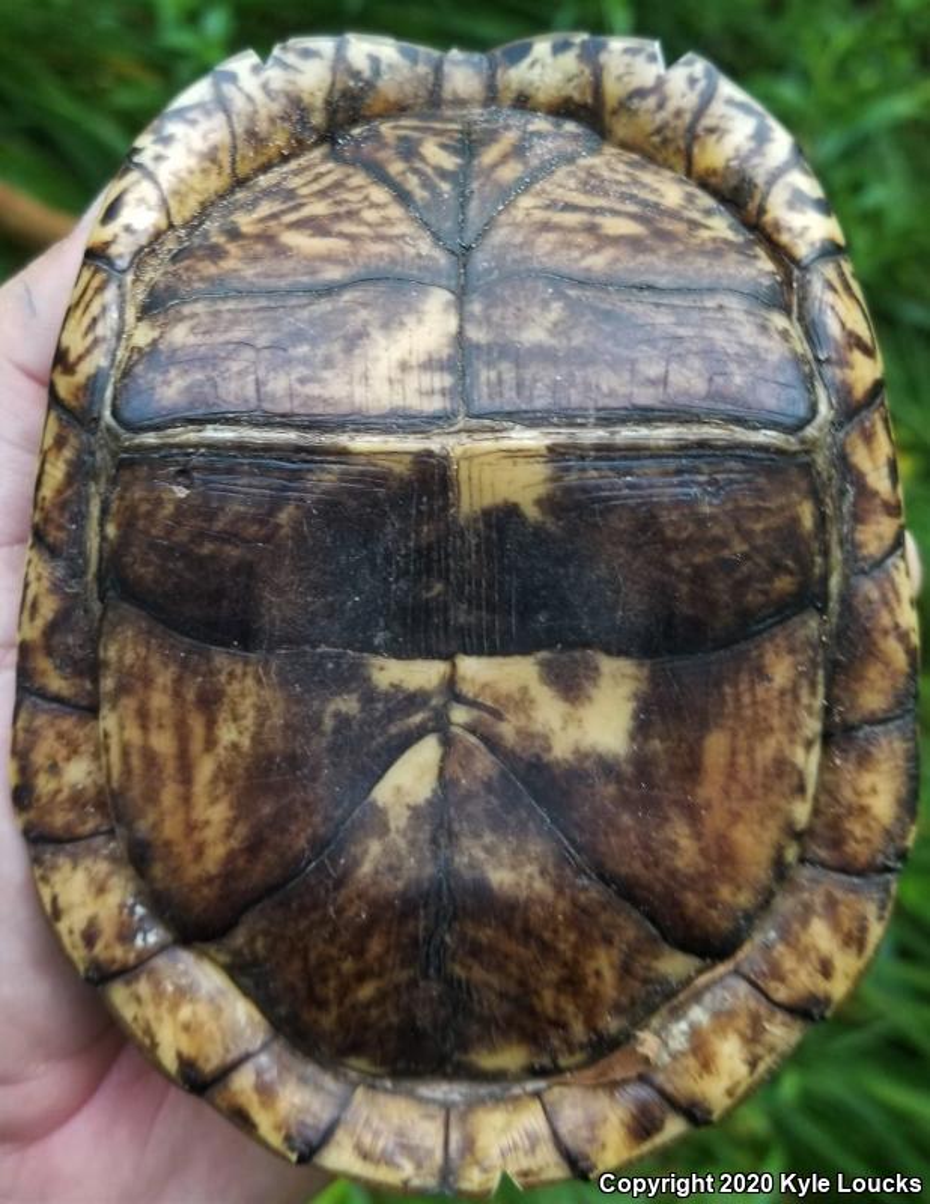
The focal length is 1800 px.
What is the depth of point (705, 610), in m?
0.207
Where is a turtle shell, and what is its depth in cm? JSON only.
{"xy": [465, 604], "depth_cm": 20.4}
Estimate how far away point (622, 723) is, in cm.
20.7
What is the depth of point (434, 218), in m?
0.213
